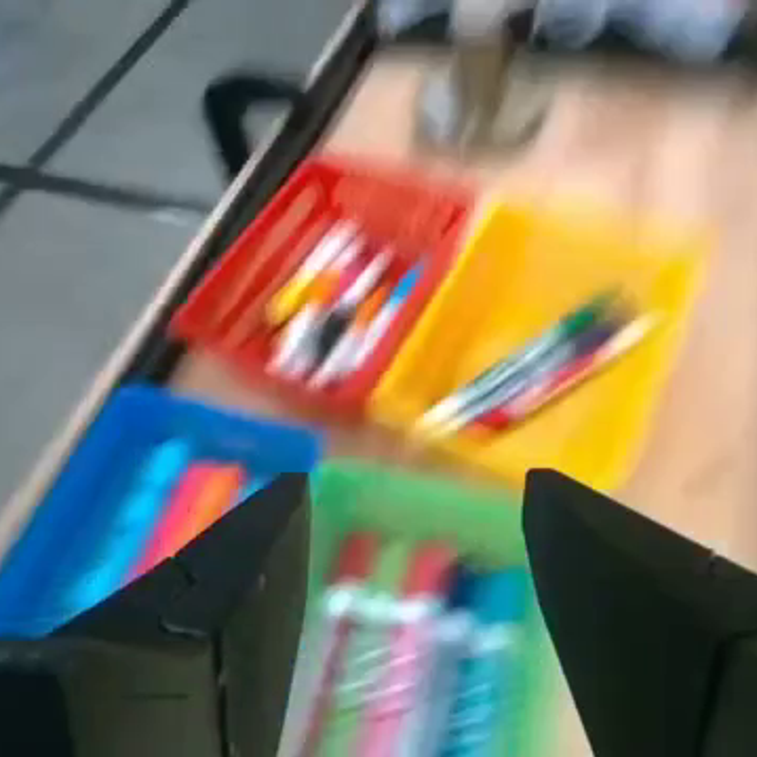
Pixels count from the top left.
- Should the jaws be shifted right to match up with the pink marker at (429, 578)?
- Yes
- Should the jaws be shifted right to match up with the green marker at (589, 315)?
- Yes
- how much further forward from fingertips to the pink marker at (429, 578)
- 16.0 cm along the approach axis.
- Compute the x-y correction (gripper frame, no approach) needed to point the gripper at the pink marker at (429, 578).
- Move 2.0 cm right and 12.9 cm down.
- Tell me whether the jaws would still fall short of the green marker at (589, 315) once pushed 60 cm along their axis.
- No
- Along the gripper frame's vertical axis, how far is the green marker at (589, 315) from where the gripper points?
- Shift 3.6 cm down.
